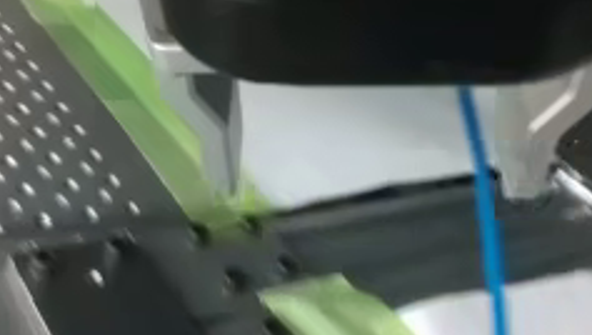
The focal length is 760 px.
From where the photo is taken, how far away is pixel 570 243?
1.555 ft

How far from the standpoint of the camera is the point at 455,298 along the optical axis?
36.2cm

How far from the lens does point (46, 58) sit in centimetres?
42.4

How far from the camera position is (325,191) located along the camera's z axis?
41.3 centimetres

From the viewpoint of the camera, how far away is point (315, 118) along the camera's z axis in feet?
1.575

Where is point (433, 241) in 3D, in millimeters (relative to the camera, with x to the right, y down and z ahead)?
(75, 40, 413)

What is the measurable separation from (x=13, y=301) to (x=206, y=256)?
83mm

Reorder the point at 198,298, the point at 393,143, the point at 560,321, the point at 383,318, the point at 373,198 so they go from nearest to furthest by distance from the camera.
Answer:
the point at 198,298 < the point at 383,318 < the point at 560,321 < the point at 373,198 < the point at 393,143

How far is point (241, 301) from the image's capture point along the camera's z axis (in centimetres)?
31.7

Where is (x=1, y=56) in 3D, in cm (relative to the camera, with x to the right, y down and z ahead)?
(-15.8, -6.0, 41.1)

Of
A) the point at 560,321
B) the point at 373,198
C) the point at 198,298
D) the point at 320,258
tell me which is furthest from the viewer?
the point at 373,198

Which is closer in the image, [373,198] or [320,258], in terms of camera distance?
[320,258]

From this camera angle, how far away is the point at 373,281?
1.199 feet

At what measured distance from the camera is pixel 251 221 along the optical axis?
14.29 inches

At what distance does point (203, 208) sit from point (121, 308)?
0.084 metres

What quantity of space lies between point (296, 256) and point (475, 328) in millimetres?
88

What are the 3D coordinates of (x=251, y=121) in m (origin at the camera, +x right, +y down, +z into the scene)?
(-0.026, -0.027, 0.447)

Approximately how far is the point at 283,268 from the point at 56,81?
0.167 metres

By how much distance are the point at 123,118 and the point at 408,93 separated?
0.808ft

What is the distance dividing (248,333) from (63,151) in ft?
0.428

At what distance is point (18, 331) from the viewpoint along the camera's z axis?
0.268m

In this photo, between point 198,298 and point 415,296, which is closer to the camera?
point 198,298

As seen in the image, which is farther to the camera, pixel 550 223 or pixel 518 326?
pixel 550 223
